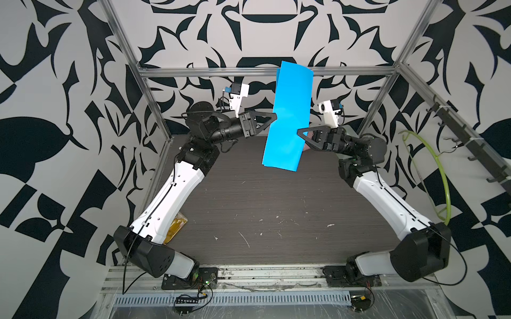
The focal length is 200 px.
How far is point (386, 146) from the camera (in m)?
0.502
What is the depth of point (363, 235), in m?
0.862
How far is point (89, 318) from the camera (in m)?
0.684
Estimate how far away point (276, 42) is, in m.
0.856
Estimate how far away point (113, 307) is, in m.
0.700
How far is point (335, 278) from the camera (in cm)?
74.9
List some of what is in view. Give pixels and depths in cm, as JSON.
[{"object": "yellow plastic packet", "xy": [178, 222], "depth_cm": 87.8}, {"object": "aluminium frame", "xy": [123, 278], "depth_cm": 37.6}, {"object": "white slotted cable duct", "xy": [121, 301], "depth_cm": 70.7}]
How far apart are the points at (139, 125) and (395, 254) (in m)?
1.095
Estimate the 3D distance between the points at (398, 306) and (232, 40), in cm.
117.8
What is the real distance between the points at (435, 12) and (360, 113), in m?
0.491
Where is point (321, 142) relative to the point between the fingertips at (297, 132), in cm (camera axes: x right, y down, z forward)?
6.5, 2.7, -0.8
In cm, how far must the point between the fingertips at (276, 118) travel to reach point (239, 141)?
12.4
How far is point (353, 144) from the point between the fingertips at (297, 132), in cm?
16.0
